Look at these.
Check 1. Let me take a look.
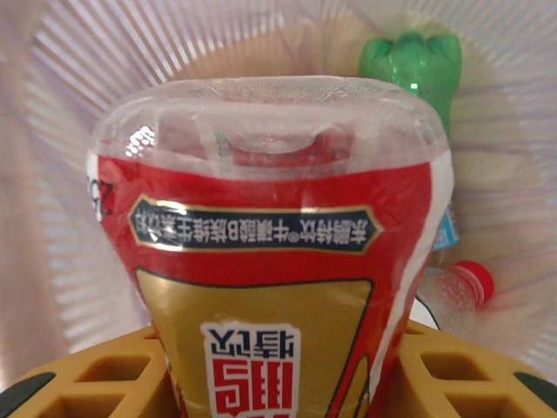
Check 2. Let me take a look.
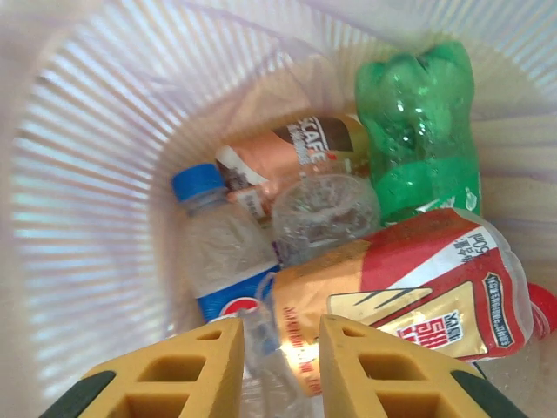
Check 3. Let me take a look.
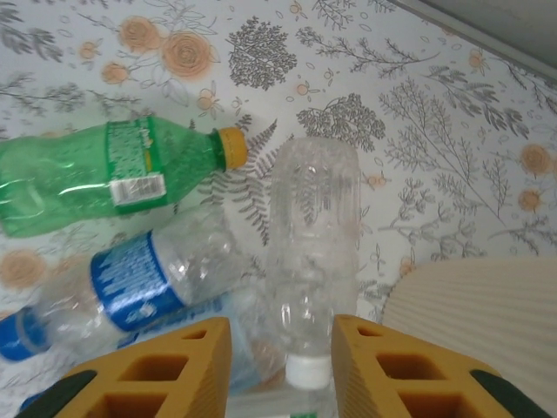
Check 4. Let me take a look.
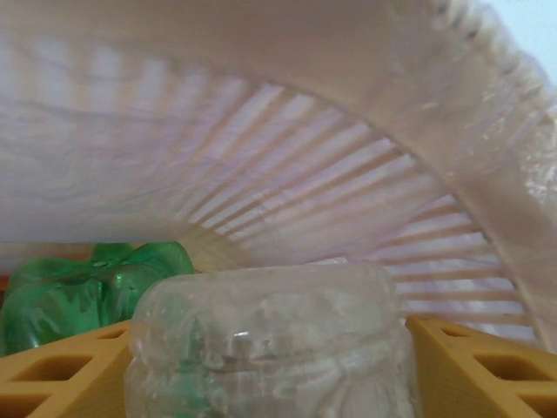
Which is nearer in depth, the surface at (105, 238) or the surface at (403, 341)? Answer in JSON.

{"value": "surface at (403, 341)"}

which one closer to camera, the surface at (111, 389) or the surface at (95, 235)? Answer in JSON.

{"value": "surface at (111, 389)"}

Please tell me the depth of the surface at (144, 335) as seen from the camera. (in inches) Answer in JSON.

{"value_in": 2.8}

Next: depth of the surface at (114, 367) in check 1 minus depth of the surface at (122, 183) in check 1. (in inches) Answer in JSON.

{"value_in": 0.8}

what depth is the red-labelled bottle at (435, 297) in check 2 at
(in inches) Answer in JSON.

{"value_in": 4.9}

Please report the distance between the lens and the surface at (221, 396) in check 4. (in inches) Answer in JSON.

{"value_in": 2.5}

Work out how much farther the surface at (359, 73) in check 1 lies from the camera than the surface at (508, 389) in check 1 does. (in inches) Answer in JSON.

{"value_in": 7.1}

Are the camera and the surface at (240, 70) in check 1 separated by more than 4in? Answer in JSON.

{"value": true}

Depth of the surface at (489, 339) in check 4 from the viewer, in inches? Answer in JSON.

{"value_in": 3.0}

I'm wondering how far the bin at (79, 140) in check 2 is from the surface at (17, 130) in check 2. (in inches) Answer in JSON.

{"value_in": 1.2}

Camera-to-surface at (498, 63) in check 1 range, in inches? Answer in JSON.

{"value_in": 7.7}

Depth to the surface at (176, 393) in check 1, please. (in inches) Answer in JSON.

{"value_in": 2.4}

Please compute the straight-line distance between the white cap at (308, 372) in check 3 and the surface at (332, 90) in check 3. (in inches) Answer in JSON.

{"value_in": 8.6}

